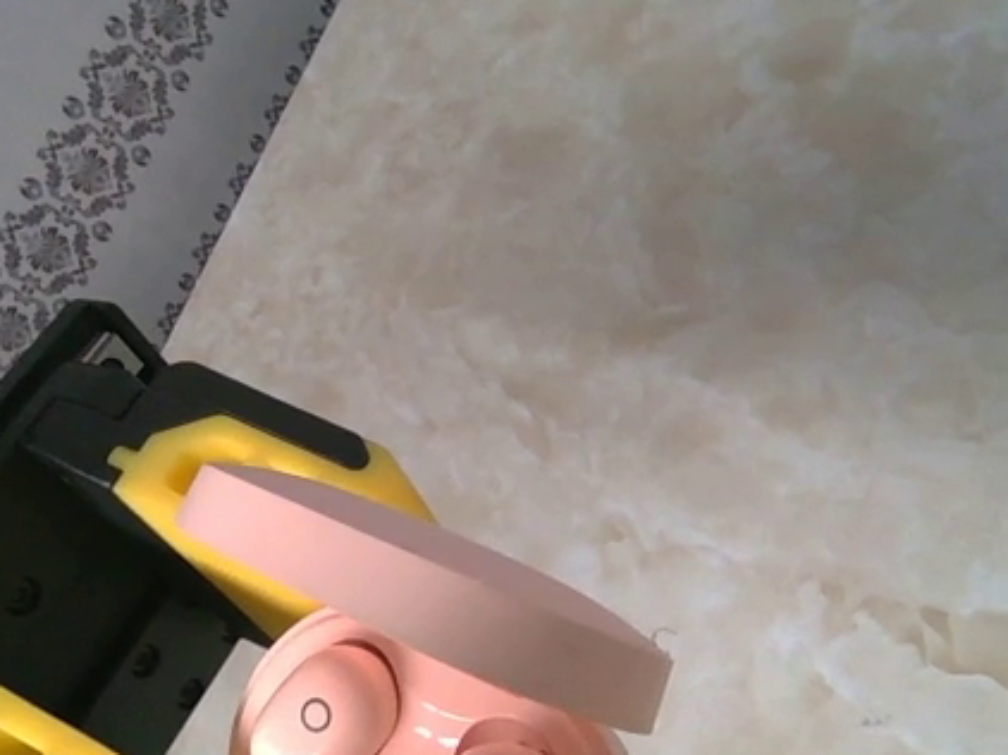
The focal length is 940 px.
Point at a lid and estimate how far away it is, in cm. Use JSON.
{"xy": [421, 584], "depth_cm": 9.3}
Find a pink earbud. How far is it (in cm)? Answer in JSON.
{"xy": [330, 717], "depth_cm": 12.0}
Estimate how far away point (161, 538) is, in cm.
15.9
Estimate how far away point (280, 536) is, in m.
0.101
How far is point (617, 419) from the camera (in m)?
0.432
